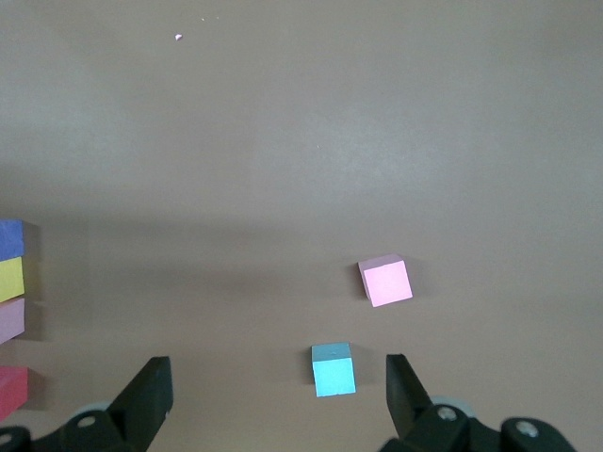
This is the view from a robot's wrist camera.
Input: Turn the picture a quarter turn clockwise: would the pink cube at (383, 273) be below or above the yellow block at (11, 268)?
Output: below
Input: Cutting away the image from the top down, is the light blue cube at (332, 358) gone before the yellow block at (11, 268)?
Output: no
Input: In standard image pixel coordinates, would the check x(the pink cube at (383, 273)) > x(the yellow block at (11, 268)) pass?
Output: yes
Input: If pixel rows were numbered from the bottom of the photo upward, which of the pink cube at (383, 273) or the light blue cube at (332, 358) would sit on a higher-numbered row?
Output: the pink cube
